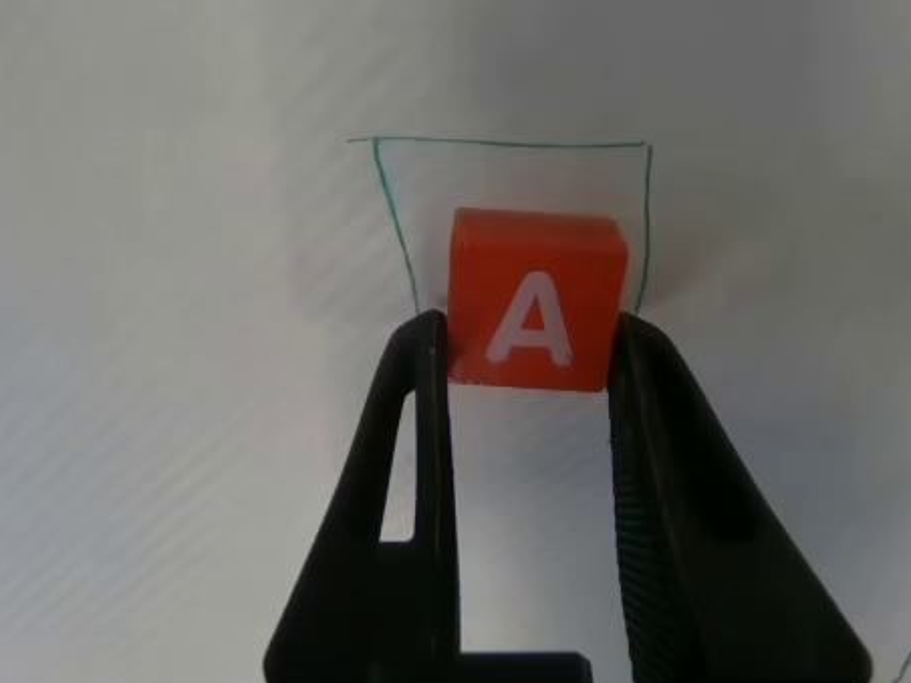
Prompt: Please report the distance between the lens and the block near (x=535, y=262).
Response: 0.106 metres

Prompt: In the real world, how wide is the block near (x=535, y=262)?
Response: 0.029 metres

